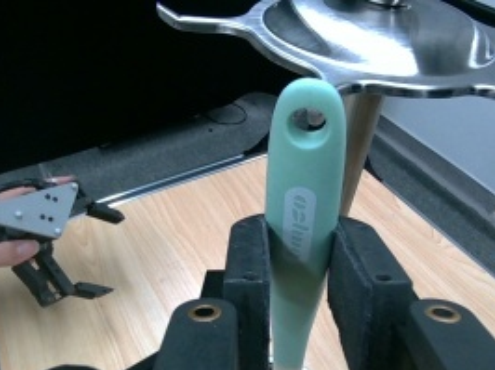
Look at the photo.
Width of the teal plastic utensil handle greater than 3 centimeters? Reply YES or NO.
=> NO
